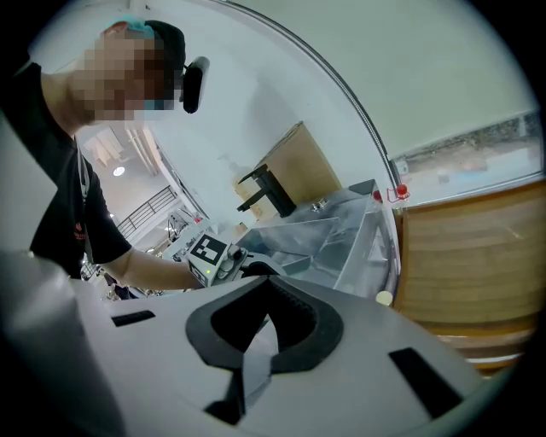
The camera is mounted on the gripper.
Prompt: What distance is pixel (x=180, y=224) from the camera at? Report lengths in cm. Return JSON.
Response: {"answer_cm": 152.0}

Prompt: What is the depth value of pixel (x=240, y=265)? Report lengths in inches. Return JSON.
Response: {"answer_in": 9.4}

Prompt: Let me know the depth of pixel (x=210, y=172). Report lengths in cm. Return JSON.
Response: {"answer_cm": 95.6}

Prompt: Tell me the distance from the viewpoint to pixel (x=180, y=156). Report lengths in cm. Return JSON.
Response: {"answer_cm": 129.7}

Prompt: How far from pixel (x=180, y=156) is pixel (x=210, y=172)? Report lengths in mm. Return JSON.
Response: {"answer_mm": 790}

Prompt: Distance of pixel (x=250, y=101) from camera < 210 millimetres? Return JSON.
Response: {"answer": false}

